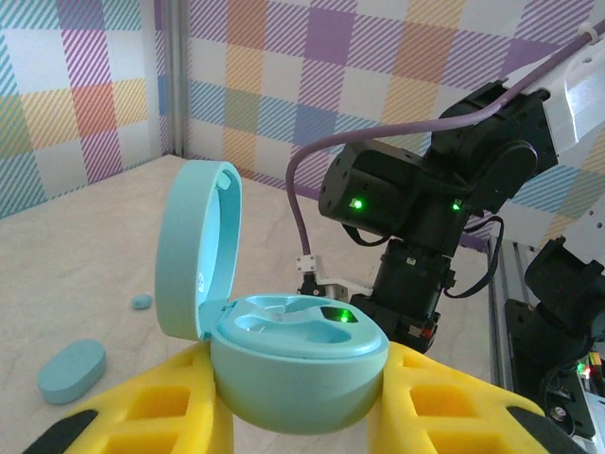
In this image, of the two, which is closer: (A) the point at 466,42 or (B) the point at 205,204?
(B) the point at 205,204

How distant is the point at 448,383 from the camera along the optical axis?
0.222ft

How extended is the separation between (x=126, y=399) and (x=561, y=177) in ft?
2.506

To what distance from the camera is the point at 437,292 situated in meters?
0.311

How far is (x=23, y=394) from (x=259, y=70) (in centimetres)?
67.1

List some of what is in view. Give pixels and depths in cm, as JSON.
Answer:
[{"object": "charging case", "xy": [298, 364], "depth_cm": 6.3}]

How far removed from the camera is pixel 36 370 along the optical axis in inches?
13.84

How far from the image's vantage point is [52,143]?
24.49 inches

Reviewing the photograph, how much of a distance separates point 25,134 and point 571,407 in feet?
2.672

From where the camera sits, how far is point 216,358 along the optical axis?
7.2 cm

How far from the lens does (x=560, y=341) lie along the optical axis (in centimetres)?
40.6

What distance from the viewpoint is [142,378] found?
70mm

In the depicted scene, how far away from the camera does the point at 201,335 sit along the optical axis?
7.9 cm

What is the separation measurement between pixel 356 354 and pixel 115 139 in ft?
2.634

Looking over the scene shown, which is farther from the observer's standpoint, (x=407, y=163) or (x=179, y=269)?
(x=407, y=163)

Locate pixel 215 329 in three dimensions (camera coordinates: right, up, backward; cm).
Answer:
(-1.7, -2.1, -7.7)

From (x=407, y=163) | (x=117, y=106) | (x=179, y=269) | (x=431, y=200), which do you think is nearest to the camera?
(x=179, y=269)

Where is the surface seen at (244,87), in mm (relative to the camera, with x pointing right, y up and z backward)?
(-114, 304, -799)
